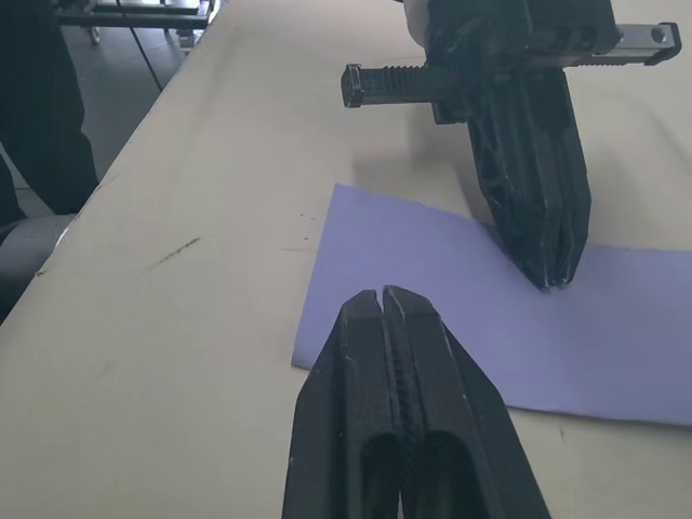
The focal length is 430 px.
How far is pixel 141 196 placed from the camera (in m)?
0.170

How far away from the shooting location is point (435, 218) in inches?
6.53

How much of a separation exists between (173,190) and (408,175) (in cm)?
9.8

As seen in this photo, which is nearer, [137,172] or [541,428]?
[541,428]

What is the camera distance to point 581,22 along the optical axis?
0.125m

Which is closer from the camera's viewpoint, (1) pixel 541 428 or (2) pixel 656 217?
(1) pixel 541 428

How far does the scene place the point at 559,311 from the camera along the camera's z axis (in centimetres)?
14.0

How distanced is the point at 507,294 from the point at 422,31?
0.105 meters

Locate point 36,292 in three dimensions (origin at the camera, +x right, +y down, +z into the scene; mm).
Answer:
(-103, 12, 139)

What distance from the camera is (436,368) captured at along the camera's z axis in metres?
0.066

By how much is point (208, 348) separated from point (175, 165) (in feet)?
0.295

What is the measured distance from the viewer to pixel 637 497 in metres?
0.108

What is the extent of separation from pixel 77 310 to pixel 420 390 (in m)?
0.123

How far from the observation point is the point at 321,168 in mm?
184

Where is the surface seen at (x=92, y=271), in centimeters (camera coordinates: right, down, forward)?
(-8.8, 0.6, 14.6)

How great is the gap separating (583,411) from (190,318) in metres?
0.122

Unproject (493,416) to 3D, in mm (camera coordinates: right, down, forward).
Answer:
(22, 24, 62)

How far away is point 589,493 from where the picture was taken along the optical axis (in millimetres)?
108

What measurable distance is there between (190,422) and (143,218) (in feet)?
0.273

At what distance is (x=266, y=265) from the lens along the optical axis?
15.2cm
